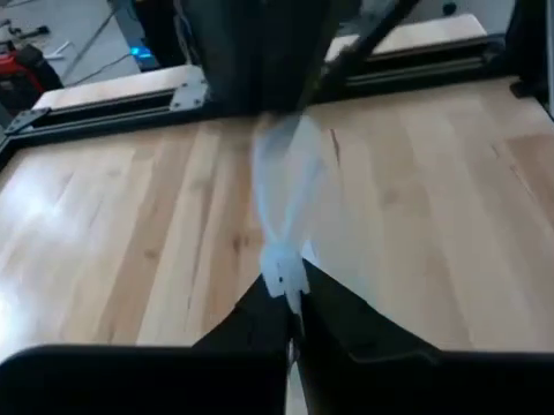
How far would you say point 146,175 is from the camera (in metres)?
0.48

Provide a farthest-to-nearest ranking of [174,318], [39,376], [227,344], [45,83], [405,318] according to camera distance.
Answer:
[45,83]
[174,318]
[405,318]
[227,344]
[39,376]

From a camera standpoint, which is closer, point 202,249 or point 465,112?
point 202,249

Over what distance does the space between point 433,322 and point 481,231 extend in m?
0.10

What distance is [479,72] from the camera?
18.63 inches

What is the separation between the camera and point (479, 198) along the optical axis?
1.190 feet

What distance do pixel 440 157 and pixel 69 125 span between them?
53.5cm

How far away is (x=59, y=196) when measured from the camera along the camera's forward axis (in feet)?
1.59

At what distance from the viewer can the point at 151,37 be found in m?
2.20

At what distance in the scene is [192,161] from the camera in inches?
18.94

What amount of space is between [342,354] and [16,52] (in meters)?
2.98

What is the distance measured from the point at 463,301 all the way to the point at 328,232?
12.7 cm

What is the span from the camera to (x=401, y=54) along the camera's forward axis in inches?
20.34

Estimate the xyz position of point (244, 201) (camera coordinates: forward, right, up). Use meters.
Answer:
(0.416, -0.038, 0.007)

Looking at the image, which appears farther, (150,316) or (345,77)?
(345,77)

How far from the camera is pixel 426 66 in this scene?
0.50m

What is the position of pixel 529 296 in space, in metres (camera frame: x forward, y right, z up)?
(0.294, 0.190, -0.068)

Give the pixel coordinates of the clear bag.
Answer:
[281, 264]
